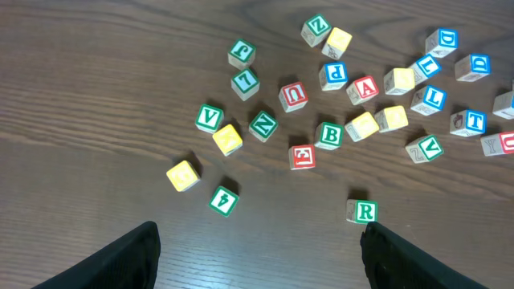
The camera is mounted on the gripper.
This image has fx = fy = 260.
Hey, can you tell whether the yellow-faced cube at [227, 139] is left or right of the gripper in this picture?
Left

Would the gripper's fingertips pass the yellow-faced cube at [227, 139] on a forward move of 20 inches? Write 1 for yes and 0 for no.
1

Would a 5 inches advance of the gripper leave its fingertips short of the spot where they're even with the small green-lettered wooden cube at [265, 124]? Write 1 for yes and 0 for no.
1

